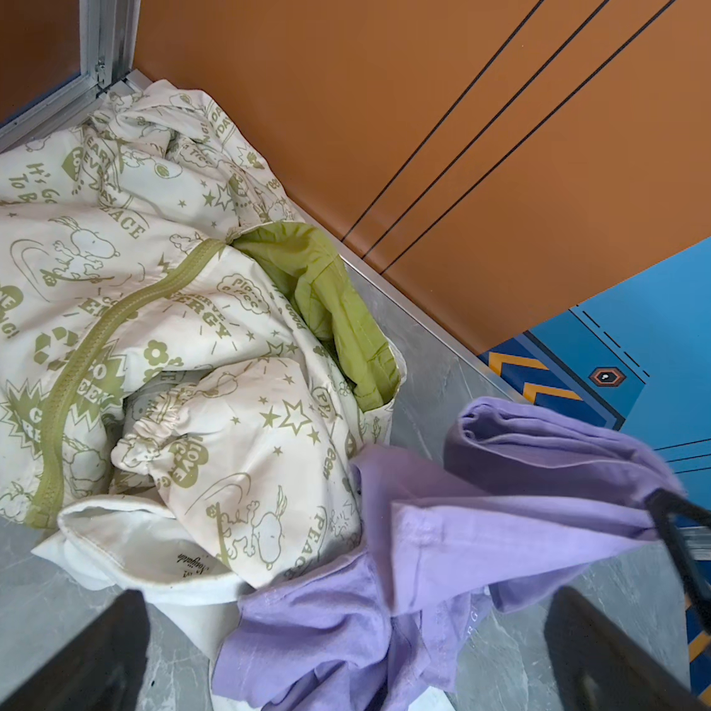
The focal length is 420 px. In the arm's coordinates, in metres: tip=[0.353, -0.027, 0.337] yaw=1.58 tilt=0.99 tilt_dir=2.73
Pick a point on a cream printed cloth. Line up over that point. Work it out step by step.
Cream printed cloth: pixel (24, 281)
Spot straight below the gripper: (168, 588)
Gap right in the picture ≈ -0.119 m
Gap up in the picture ≈ 0.188 m
Picture right, in the arm's axes = (cos(yaw), sin(yaw)) = (cos(1.58), sin(1.58)) = (-0.009, 1.000)
Picture up, in the arm's axes = (-sin(yaw), cos(yaw)) = (-1.000, -0.009)
Move = gap right · picture right + gap up · picture up = -0.119 · (-0.009, 1.000) + 0.188 · (-1.000, -0.009) = (-0.187, -0.121) m
New position = tip + move = (0.353, -0.027) + (-0.187, -0.121) = (0.166, -0.148) m
Distance to move = √((-0.187)² + (-0.121)²) = 0.223 m
Lined up before the move (within 0.02 m)? 0.223 ≥ 0.02, so no
